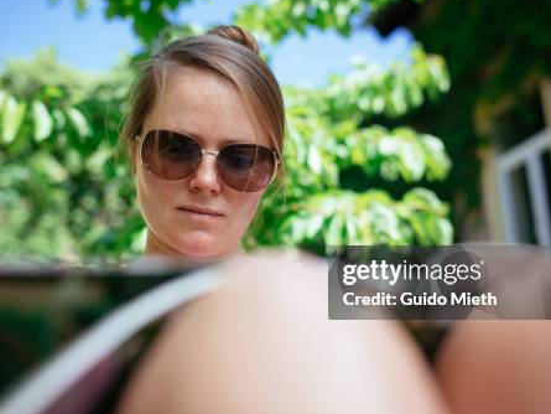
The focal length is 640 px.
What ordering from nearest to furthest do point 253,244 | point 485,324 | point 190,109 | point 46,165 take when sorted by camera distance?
point 485,324, point 190,109, point 253,244, point 46,165

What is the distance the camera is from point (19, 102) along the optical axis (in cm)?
239

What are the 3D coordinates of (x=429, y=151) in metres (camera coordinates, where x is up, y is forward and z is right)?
(0.24, 2.83, 0.67)

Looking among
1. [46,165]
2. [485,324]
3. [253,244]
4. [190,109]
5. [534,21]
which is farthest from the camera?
[46,165]

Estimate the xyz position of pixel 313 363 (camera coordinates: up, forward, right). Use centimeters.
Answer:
(-11, 44, 3)

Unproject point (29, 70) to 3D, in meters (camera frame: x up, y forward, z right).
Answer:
(2.27, 10.48, -4.08)

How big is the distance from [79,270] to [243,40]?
0.79 m

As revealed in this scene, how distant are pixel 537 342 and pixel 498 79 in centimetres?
649

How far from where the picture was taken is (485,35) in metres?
6.75

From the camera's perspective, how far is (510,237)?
22.5 feet

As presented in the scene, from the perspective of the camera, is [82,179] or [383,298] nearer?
[383,298]

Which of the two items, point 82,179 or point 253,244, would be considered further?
point 82,179

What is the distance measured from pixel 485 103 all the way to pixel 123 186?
17.0 ft

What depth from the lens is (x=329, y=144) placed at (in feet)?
8.14

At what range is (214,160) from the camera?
42.6 inches

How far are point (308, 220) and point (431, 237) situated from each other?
56 cm

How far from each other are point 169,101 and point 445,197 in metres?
6.75

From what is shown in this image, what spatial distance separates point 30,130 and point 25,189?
281 inches

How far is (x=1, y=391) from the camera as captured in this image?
497 millimetres

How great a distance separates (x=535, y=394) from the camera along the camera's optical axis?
1.65ft

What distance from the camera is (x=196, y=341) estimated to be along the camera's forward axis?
45 cm

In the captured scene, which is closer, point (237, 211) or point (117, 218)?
point (237, 211)

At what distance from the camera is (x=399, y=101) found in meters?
3.10
